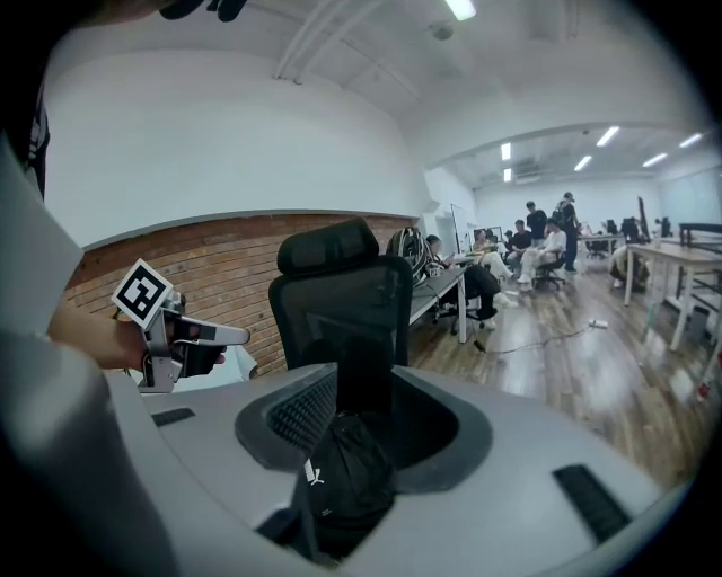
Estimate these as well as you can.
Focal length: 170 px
Q: What is the Euclidean distance between the surface at (319, 248) and the surface at (500, 314)? In feet, please. A rough figure will do.
A: 8ft
Q: Judge whether the surface at (319, 248) lies more than 3.2ft away from the camera.
A: no
Q: What's the range from the camera to the surface at (301, 343)? In feet, please. A rough figure will do.
A: 2ft
Q: Tell me the distance between the camera and the surface at (367, 143). In feet, please. A rough figure will do.
A: 5ft
Q: Looking at this photo, what's the depth of the surface at (500, 314)? In feet, please. A rough figure will do.
A: 6ft
Q: Determine whether the surface at (433, 139) is located at a distance greater than 3ft from the camera.
A: yes
Q: Would you say the surface at (371, 129) is behind the surface at (397, 249), depth-wise, from the camera's view?
A: yes
Q: How far are the surface at (433, 139) and the surface at (301, 343) from each other? In feet, please. A rough figure will do.
A: 9ft
